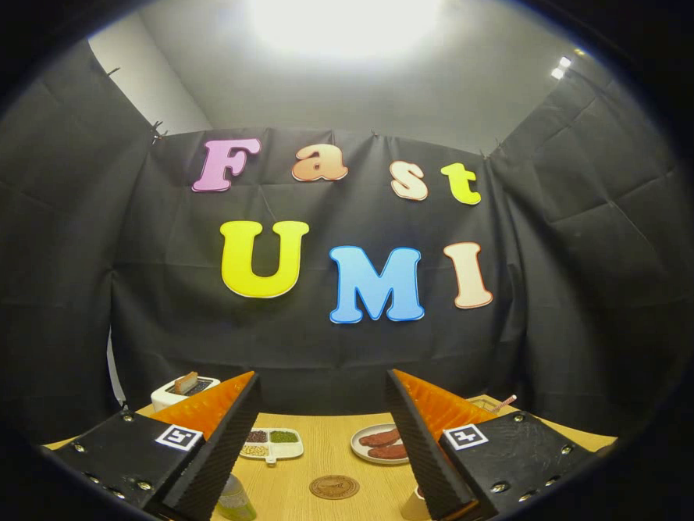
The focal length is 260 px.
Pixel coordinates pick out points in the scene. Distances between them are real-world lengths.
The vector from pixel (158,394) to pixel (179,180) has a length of 0.941 m.
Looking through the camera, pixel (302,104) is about 1.424 m away.
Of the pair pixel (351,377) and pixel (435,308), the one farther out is pixel (435,308).
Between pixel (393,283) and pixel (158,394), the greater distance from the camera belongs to pixel (393,283).
